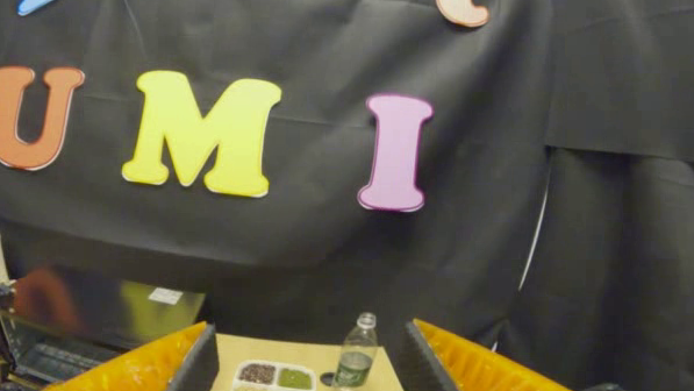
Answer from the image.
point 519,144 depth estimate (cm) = 92
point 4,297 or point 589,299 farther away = point 589,299
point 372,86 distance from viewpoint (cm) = 83
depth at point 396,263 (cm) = 90
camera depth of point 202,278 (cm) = 81
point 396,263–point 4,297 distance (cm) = 84
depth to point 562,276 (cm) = 85
